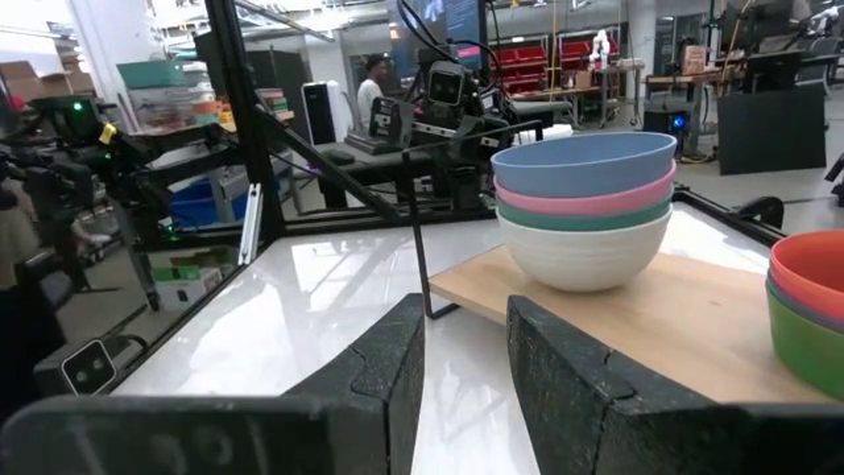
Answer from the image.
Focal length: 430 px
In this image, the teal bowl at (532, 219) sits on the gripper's right.
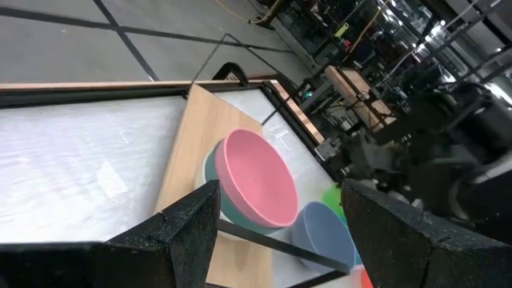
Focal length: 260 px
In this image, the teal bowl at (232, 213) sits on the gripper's left.
